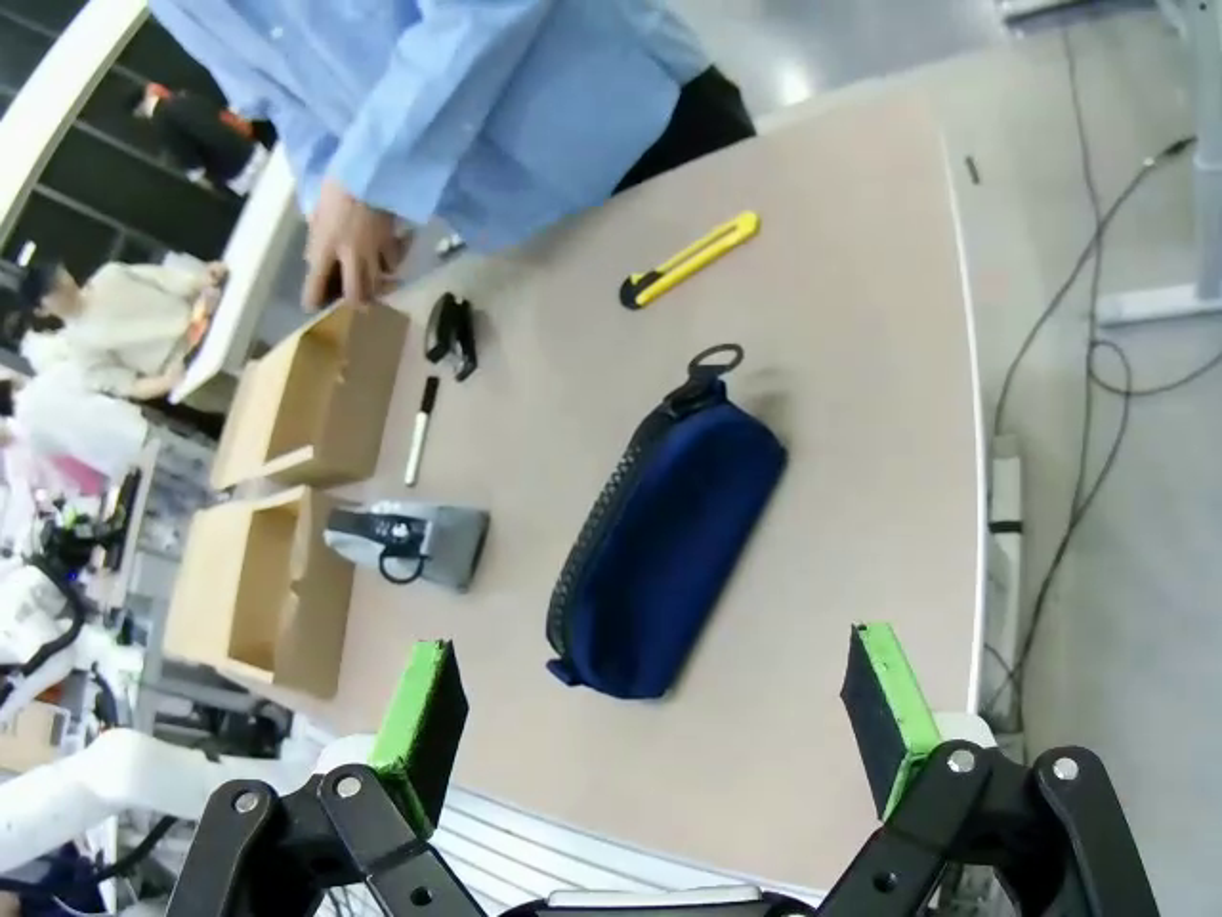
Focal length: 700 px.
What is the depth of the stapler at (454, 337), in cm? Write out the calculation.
Physical size ≈ 5.6 cm
Edge pixels: (426, 337), (474, 337)
Size in the image = 474 − 426 = 48 px
Distance = focal length × physical size / size in the image = 700 × 5.6 / 48 = 81.7 cm
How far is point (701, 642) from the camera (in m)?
0.471
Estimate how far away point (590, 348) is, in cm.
64.8
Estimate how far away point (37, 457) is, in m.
3.166
